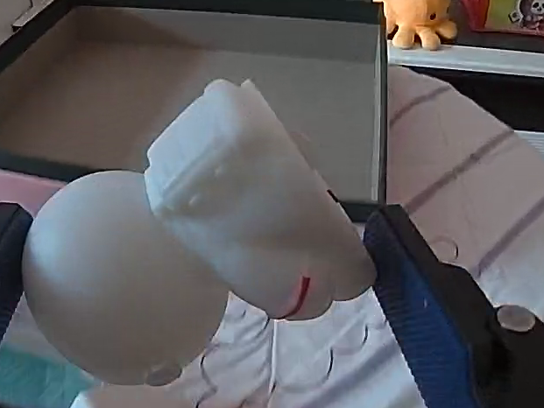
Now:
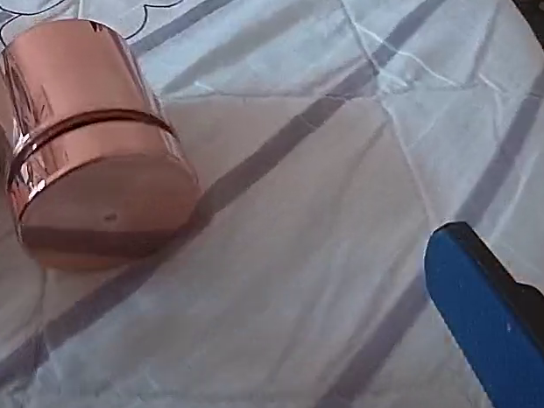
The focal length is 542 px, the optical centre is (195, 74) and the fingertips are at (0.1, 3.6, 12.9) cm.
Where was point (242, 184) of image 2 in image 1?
out of view
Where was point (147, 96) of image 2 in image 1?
out of view
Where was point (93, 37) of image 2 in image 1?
out of view
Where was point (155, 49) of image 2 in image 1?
[337, 401]
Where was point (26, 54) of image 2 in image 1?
out of view
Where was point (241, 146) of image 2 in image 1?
out of view
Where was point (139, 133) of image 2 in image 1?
out of view
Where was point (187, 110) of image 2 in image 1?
out of view
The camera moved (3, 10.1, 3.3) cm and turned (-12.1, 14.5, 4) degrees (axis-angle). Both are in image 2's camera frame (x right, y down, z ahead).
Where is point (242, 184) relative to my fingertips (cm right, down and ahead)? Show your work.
In image 1: out of view, so can't triangulate
Estimated depth: about 15.2 cm
Right of the camera = (x - centre x) * depth / focal length = (242 - 195) * 15.2 / 542 = 1.3 cm
Down from the camera = (y - centre y) * depth / focal length = (184 - 74) * 15.2 / 542 = 3.1 cm
Offset = (right, down, depth) - fingertips = (1.3, 3.1, 15.2) - (0.1, 3.6, 12.9) = (1.2, -0.5, 2.3) cm
Between the fingers? no
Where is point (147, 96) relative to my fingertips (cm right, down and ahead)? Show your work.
In image 1: out of view, so can't triangulate
Estimated depth: about 13.4 cm
Right of the camera = (x - centre x) * depth / focal length = (147 - 195) * 13.4 / 542 = -1.2 cm
Down from the camera = (y - centre y) * depth / focal length = (96 - 74) * 13.4 / 542 = 0.5 cm
Offset = (right, down, depth) - fingertips = (-1.2, 0.5, 13.4) - (0.1, 3.6, 12.9) = (-1.3, -3.1, 0.5) cm
Between the fingers? no
